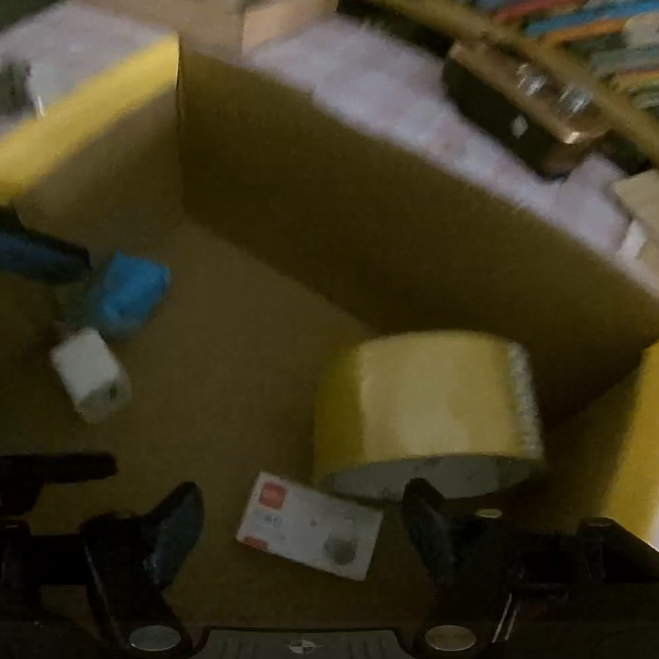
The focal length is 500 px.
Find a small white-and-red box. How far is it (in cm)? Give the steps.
Position in the image: (310, 525)
Edge pixels: (247, 505), (374, 549)
Size in pixels = √((374 − 247)² + (549 − 505)²) = 134 px
Actual size ≈ 5.3 cm
Depth = focal length × actual size ÷ size in pixels = 500 × 5.3 ÷ 134 = 19.8 cm
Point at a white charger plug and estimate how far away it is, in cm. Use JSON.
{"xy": [91, 373], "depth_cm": 19.7}
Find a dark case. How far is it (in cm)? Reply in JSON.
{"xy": [512, 107], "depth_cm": 31.2}
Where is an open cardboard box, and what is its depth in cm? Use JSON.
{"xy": [370, 201], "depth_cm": 18.6}
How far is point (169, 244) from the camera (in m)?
0.264
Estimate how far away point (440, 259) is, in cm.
18.9
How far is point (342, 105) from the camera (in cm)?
34.3
